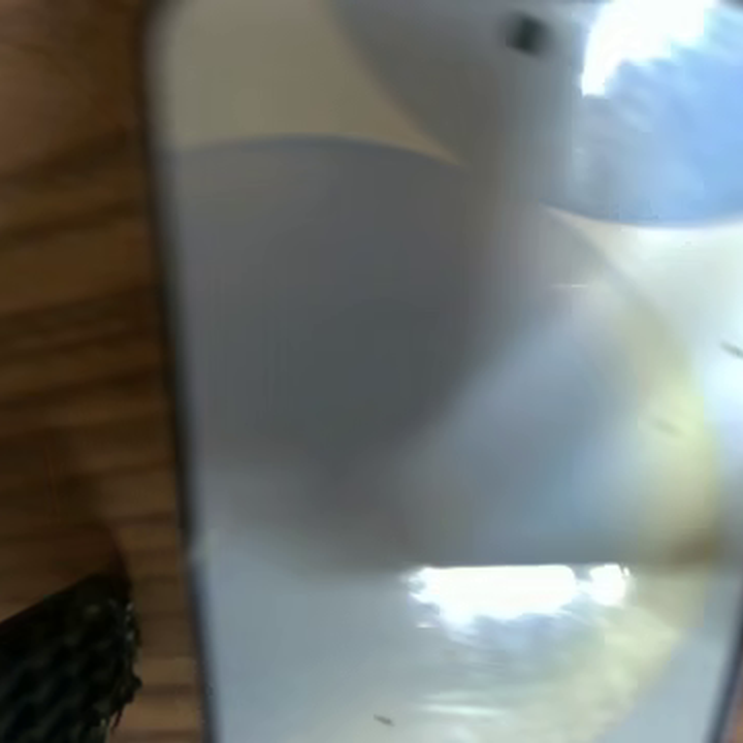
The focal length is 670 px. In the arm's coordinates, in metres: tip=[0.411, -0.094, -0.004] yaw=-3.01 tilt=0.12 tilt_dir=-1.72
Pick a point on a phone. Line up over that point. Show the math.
Phone: pixel (510, 199)
Spot straight below the gripper: (433, 599)
Error right in the image ~ 0.008 m
Error up in the image ~ 0.056 m
Image right, in the arm's axes = (cos(yaw), sin(yaw)) = (cos(-3.01), sin(-3.01)) = (-0.991, -0.131)
Image up, in the arm's axes = (-sin(yaw), cos(yaw)) = (0.131, -0.991)
Move = error right * image right + error up * image up = 0.008 * (-0.991, -0.131) + 0.056 * (0.131, -0.991) = (-0.001, -0.057) m
Goal = tip + move = (0.411, -0.094) + (-0.001, -0.057) = (0.410, -0.151) m
Distance to move = sqrt((-0.001)**2 + (-0.057)**2) = 0.057 m
Lined up before moving (within 0.02 m)? 0.057 >= 0.02, so no
